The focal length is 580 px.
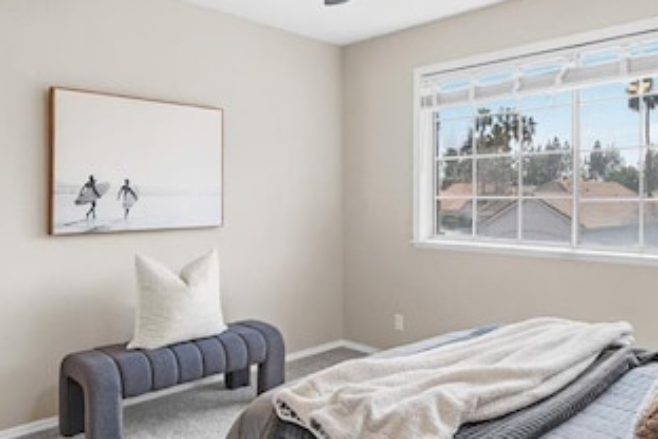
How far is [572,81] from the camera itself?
346cm

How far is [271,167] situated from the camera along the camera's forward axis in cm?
427

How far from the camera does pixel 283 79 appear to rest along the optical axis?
4.33m

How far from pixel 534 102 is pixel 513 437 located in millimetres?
2717

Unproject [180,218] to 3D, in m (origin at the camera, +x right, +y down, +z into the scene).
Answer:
(-0.94, -0.01, 3.74)

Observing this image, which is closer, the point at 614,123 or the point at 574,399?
the point at 574,399

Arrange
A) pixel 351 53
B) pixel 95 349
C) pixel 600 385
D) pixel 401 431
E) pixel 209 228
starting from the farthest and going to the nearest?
pixel 351 53 > pixel 209 228 > pixel 95 349 > pixel 600 385 > pixel 401 431

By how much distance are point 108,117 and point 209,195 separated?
82cm

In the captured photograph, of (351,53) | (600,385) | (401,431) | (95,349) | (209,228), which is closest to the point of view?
(401,431)

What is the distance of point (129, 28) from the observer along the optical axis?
11.5 feet

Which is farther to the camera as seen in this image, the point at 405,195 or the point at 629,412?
the point at 405,195

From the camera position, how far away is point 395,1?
3.66m

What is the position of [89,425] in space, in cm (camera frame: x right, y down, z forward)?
(-114, 98, 283)

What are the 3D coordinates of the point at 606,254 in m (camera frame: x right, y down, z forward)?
(1.61, 0.20, 3.30)

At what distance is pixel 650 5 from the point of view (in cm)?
305

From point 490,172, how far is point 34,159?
2.84 metres

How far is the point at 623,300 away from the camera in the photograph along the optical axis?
10.6 feet

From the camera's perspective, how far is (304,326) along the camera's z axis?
14.9ft

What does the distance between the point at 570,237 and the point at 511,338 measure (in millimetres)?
1536

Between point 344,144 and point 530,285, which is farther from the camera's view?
point 344,144

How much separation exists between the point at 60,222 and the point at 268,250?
1.48 metres

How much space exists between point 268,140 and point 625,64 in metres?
2.38

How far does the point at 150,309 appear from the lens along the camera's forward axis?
3.18 metres
